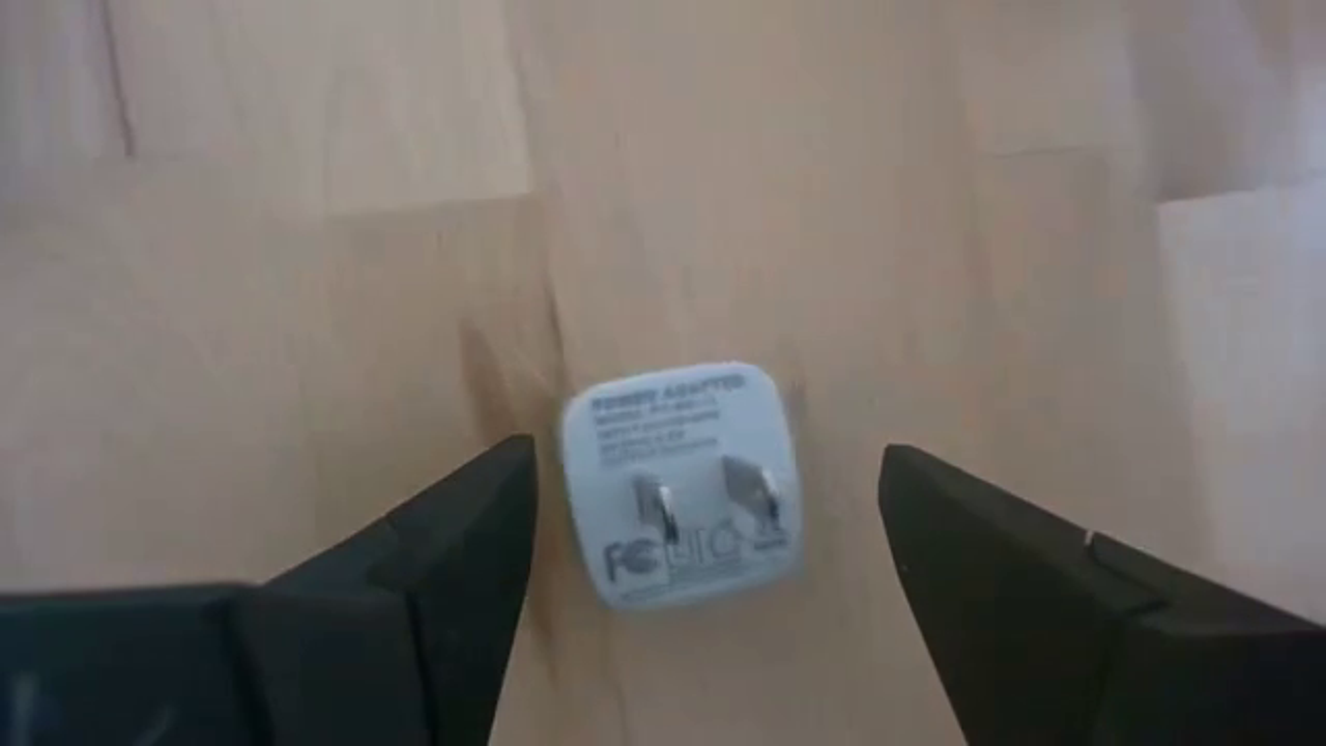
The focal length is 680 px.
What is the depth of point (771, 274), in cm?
13.3
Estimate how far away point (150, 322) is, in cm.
11.1
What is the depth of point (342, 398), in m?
0.117
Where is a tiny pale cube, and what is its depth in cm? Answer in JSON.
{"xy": [678, 481], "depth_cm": 9.2}
